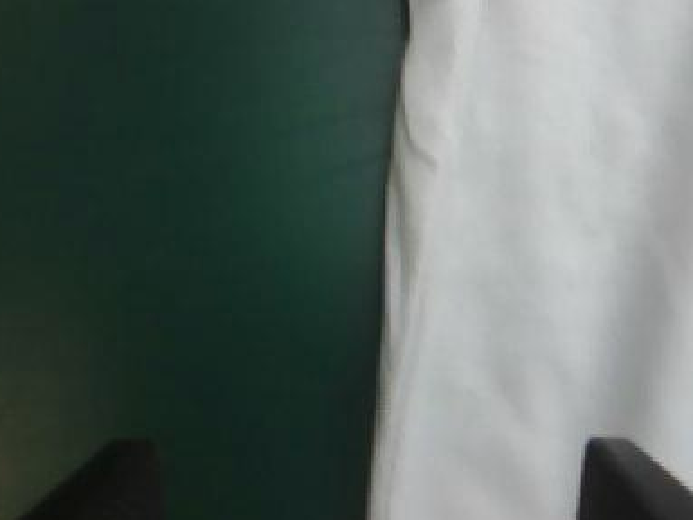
Q: Tell me the distance from the viewpoint to the surface at (65, 348). Measure in inches. Round it. Digits only.
A: 8
Q: Distance of the surface at (256, 40) from camera < 4 in? (yes/no)
A: no
Q: What's the camera depth reading for the surface at (418, 27)? Measure in inches. Round it. Digits only.
A: 8
Q: Taking depth into account, what's the distance between the surface at (506, 290) and the surface at (65, 348)? Measure in inches. Round it. Digits only.
A: 4
Q: how far the surface at (256, 40) from the surface at (18, 438)
Measure in inches. Round it. Digits only.
A: 4
Q: Find the depth of the surface at (537, 222). Measure in inches. Round it. Digits only.
A: 8
Q: What's the distance from my viewpoint to the surface at (9, 348)? Measure in inches. Round it. Digits only.
A: 8
